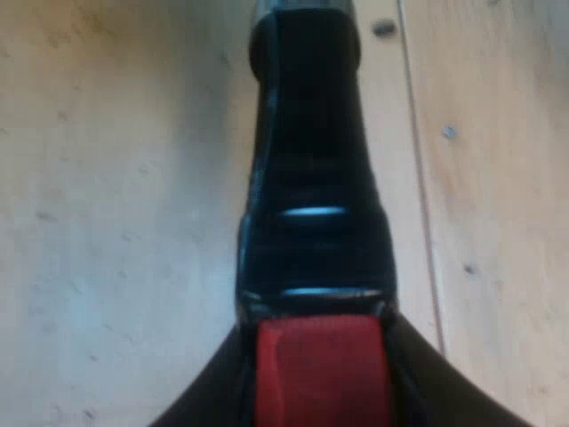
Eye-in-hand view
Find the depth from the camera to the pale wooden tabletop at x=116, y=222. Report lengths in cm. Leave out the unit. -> 25.7
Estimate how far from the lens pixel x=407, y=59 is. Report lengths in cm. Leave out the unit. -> 28.0
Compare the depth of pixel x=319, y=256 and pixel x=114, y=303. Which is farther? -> pixel x=114, y=303
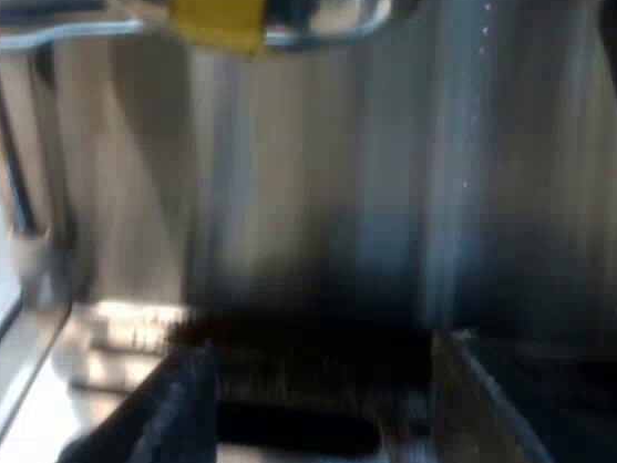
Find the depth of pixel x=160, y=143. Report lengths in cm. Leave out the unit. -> 21.6
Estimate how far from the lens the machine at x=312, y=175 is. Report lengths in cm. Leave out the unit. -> 21.6
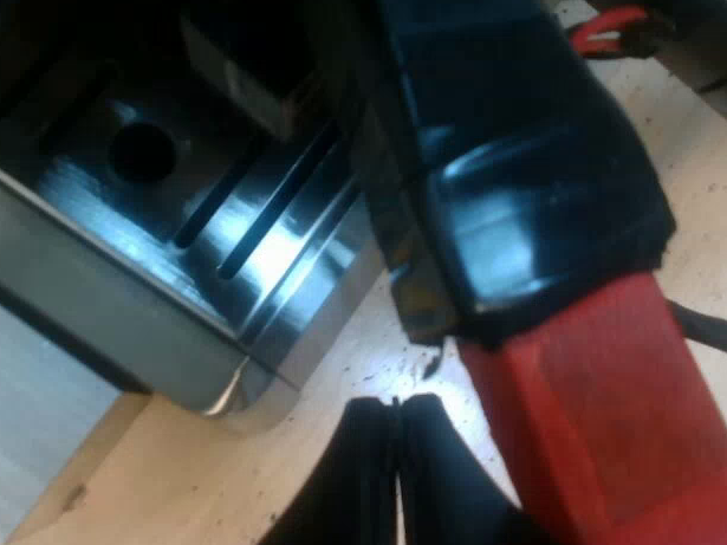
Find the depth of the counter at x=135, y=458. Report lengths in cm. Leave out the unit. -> 24.7
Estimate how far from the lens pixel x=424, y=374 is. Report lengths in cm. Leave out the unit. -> 26.6
